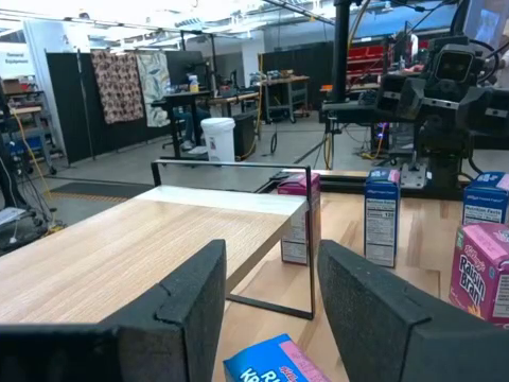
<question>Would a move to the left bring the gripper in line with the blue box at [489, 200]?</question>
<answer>No</answer>
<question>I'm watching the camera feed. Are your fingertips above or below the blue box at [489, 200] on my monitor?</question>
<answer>In the image, the fingertips are below the blue box at [489, 200].</answer>
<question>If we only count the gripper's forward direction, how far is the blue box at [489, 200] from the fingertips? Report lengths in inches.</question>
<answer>10.5 in from the fingertips.</answer>
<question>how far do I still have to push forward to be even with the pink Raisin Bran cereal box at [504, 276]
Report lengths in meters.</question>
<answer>It's 0.115 m.</answer>
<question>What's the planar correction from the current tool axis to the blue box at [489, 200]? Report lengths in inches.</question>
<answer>To center the blue box at [489, 200] on the tool axis, the gripper moves 10.6 in to the right and 3.3 in down.</answer>
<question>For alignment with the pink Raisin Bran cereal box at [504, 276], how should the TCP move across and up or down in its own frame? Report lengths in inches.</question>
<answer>You'd move 7.1 in to the right and 3.3 in down.</answer>
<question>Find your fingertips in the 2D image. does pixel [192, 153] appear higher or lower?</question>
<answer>Pixel [192, 153] is higher in the 2D image.</answer>
